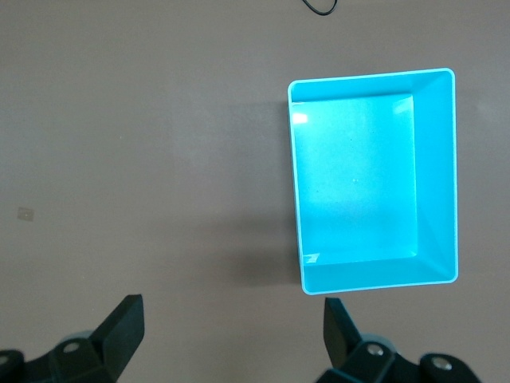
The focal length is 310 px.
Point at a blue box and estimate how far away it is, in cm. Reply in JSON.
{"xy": [374, 157], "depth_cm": 54.9}
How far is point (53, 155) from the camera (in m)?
0.545
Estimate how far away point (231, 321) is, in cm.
57.8
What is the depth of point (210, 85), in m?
0.533
